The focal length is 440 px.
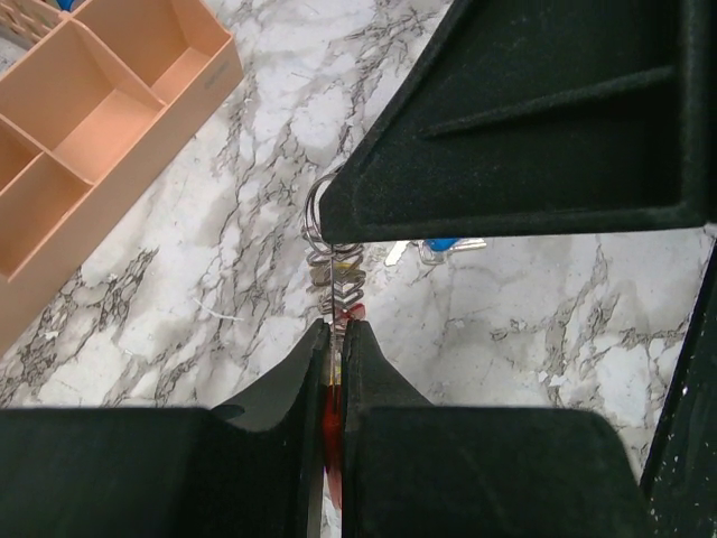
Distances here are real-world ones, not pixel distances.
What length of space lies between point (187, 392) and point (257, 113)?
0.23 m

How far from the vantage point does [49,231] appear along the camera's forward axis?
0.32 meters

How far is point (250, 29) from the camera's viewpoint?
1.334 ft

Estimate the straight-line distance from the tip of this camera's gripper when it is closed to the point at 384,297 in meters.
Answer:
0.18

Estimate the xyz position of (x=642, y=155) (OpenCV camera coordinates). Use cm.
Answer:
(5.0, -2.1, 7.8)

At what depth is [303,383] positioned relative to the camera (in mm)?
88

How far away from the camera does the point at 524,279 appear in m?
0.33

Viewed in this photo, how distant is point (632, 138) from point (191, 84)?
13.05 inches

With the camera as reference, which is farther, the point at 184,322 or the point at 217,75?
the point at 217,75

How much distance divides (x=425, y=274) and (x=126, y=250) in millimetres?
226

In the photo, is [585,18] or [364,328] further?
[364,328]

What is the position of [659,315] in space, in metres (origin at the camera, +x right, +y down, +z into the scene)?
(0.224, 0.031, 0.328)

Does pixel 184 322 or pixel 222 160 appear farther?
pixel 222 160

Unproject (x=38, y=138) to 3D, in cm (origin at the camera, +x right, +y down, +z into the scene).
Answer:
(-23.0, -9.7, 30.9)

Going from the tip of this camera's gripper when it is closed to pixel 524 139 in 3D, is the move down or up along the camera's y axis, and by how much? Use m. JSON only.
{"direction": "up", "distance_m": 0.046}

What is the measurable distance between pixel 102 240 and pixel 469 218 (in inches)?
12.73

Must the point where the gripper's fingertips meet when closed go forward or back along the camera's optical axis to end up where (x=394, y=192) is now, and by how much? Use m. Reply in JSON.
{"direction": "back", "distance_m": 0.046}

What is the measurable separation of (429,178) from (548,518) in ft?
0.26

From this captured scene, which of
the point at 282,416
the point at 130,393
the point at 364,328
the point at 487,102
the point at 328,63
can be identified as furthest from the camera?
the point at 328,63

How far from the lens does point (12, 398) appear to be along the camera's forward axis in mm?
290

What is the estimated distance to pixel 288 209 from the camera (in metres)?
0.35

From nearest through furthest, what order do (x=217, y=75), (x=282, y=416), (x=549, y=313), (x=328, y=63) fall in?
(x=282, y=416) < (x=549, y=313) < (x=217, y=75) < (x=328, y=63)

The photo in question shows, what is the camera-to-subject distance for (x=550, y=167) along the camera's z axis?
86 mm

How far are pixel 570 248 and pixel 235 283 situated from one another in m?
0.26

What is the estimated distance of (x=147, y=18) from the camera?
339 mm

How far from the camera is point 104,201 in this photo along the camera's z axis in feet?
1.02

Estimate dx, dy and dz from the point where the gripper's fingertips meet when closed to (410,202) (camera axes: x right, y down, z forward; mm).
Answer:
(18, -35, -48)
